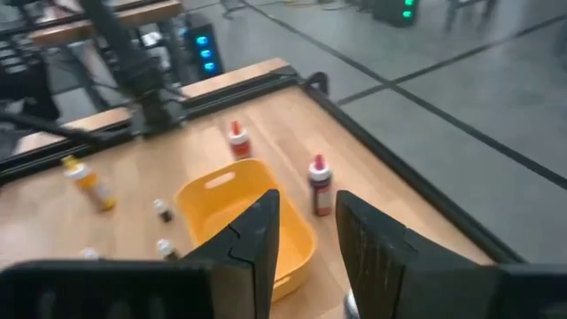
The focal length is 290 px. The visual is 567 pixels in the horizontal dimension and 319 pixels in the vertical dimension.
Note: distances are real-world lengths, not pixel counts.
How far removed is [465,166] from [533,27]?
2.115m

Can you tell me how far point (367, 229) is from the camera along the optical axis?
8.4 cm

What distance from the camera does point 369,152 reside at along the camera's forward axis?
55.7 cm

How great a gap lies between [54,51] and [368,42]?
2673 millimetres

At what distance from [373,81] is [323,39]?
1112 mm

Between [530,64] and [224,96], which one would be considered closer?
[224,96]

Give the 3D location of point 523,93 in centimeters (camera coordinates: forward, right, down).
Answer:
(196.6, 165.9, -44.5)

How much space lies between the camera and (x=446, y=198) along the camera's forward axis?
1.438 ft

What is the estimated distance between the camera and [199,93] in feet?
2.650

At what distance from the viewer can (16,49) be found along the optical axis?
1613 millimetres

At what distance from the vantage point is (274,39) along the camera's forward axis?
345.7 cm

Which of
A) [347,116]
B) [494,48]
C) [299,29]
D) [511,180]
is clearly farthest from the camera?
[299,29]

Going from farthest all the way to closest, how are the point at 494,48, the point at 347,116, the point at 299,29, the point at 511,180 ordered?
the point at 299,29 > the point at 494,48 > the point at 511,180 > the point at 347,116

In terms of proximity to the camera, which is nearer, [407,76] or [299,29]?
[407,76]

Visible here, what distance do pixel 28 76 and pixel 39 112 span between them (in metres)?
0.298

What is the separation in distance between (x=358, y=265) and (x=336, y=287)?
316 mm

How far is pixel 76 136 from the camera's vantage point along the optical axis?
0.630 m

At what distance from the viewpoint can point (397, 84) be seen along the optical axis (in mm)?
2302

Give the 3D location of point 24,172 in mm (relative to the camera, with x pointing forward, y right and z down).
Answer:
(630, -568, 31)

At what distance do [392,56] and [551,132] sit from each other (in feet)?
4.581

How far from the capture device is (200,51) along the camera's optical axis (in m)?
2.635

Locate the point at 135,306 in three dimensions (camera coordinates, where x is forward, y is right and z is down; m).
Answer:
(0.037, -0.019, 0.019)
